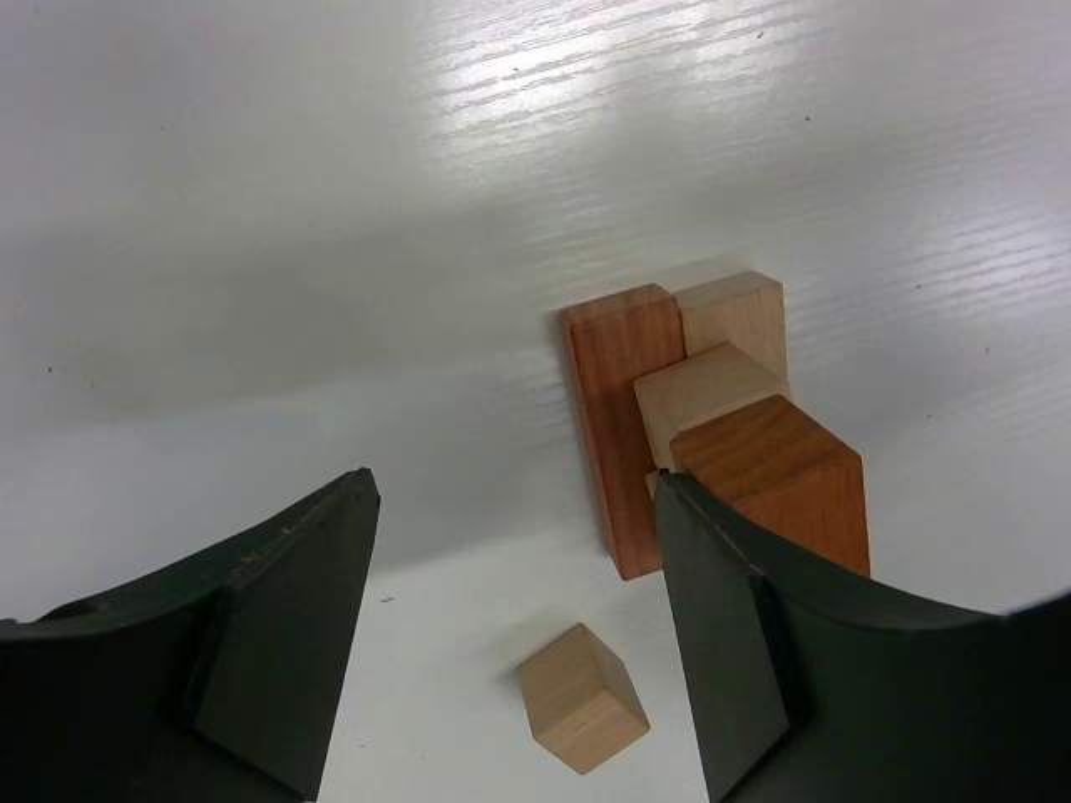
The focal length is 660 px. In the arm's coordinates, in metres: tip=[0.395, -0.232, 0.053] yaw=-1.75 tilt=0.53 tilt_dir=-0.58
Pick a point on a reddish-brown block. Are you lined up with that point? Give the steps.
Reddish-brown block: pixel (763, 459)
Spot straight below the gripper: (484, 414)
Gap right in the image ≈ 0.049 m
Gap up in the image ≈ 0.011 m (as if seen from straight overhead; perspective puts the point's pixel below the landing spot)
Image right, in the arm's axes = (cos(yaw), sin(yaw)) = (cos(-1.75), sin(-1.75)) = (-0.178, -0.984)
Image up, in the arm's axes = (-sin(yaw), cos(yaw)) = (0.984, -0.178)
Move = gap right × image right + gap up × image up = 0.049 × (-0.178, -0.984) + 0.011 × (0.984, -0.178) = (0.002, -0.050) m
New position = tip + move = (0.395, -0.232) + (0.002, -0.050) = (0.397, -0.282) m
Length of the move = √(0.002² + (-0.050)²) = 0.050 m
Lined up (within 0.02 m)? 0.050 ≥ 0.02, so no
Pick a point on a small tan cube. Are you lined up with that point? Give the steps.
Small tan cube: pixel (586, 711)
Spot straight below the gripper: (484, 414)
Gap right in the image ≈ 0.025 m
Gap up in the image ≈ -0.096 m
Image right, in the arm's axes = (cos(yaw), sin(yaw)) = (cos(-1.75), sin(-1.75)) = (-0.178, -0.984)
Image up, in the arm's axes = (-sin(yaw), cos(yaw)) = (0.984, -0.178)
Move = gap right × image right + gap up × image up = 0.025 × (-0.178, -0.984) + (-0.096) × (0.984, -0.178) = (-0.099, -0.008) m
New position = tip + move = (0.395, -0.232) + (-0.099, -0.008) = (0.296, -0.240) m
Length of the move = √((-0.099)² + (-0.008)²) = 0.099 m
Lined up (within 0.02 m)? 0.099 ≥ 0.02, so no
